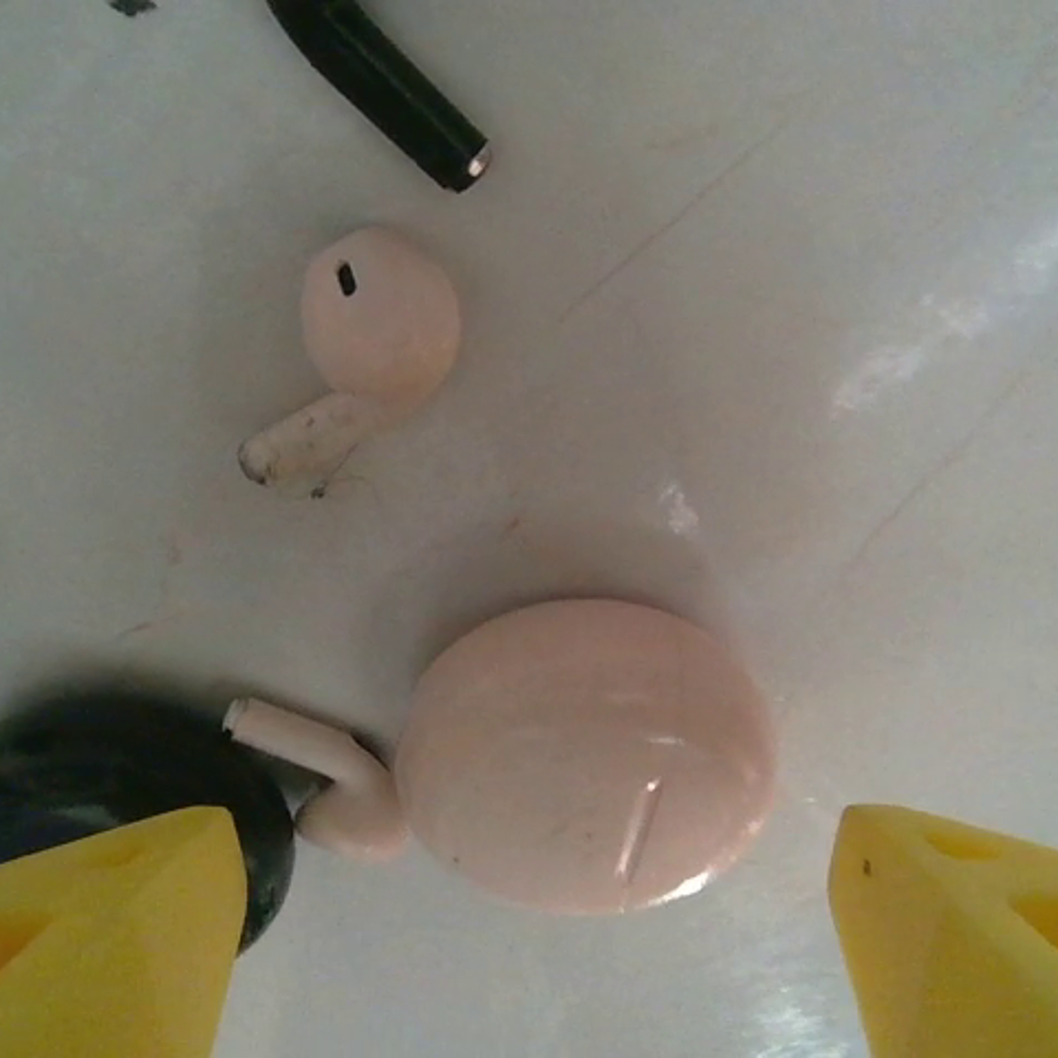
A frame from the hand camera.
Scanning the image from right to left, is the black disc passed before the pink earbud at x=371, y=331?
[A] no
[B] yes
A
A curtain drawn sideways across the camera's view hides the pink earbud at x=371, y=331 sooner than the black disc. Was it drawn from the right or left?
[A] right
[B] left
A
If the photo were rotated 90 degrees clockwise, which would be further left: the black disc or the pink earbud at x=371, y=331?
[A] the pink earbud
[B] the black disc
B
